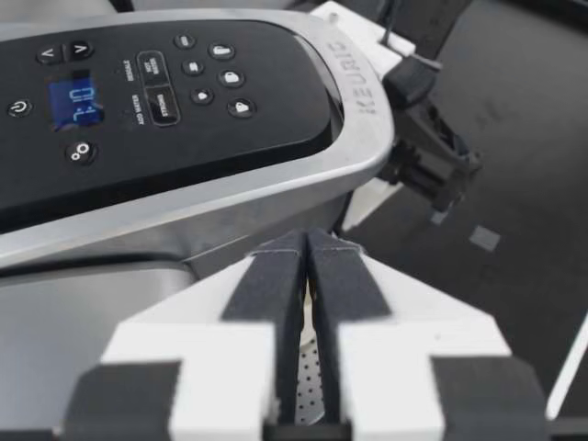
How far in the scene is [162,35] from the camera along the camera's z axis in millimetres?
238

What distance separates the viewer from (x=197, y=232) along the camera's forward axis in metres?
0.212

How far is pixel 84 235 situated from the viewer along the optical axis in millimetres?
191

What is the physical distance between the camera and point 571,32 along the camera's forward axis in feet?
2.105

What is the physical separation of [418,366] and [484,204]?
0.505m

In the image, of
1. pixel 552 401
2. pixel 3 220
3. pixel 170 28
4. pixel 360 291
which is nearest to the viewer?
pixel 360 291

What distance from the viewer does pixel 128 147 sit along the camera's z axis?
20.5cm

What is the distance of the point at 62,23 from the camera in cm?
24.1

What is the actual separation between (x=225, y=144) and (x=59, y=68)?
0.072 m

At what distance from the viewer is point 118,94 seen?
217 millimetres

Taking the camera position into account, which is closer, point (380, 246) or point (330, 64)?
point (330, 64)

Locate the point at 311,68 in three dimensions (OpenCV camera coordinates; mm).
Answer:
(0, -62, 242)

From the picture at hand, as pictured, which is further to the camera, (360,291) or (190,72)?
(190,72)

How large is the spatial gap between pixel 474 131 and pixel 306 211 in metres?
0.391

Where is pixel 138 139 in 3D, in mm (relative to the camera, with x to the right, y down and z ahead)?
(-61, -28, 207)

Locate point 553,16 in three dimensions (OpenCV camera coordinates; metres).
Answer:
(0.270, -0.225, 0.654)

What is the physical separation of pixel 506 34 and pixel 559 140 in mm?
147

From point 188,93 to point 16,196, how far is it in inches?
2.79

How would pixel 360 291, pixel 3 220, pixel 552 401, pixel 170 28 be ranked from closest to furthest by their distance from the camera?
pixel 360 291 < pixel 3 220 < pixel 170 28 < pixel 552 401

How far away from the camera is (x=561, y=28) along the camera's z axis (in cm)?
64.5

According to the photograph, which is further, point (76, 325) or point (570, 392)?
point (570, 392)

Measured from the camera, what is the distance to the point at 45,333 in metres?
0.194

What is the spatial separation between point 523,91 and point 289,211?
45.8 centimetres
